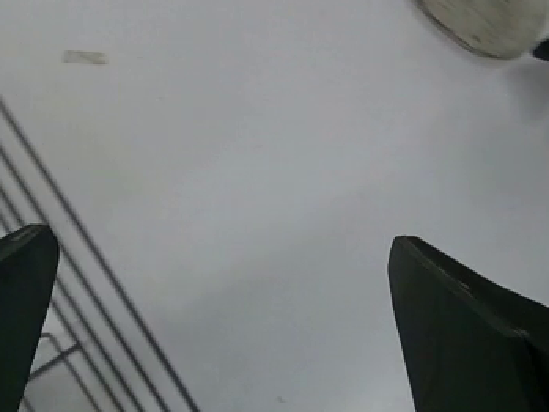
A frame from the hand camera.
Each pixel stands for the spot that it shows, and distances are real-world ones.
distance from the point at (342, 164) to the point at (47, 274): 0.356 m
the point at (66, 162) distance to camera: 0.409 m
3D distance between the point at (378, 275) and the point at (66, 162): 0.238 m
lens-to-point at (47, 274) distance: 0.147 m
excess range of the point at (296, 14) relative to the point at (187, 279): 0.092 m
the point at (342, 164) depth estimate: 0.482 m
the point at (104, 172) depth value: 0.416 m
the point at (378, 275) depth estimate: 0.467 m
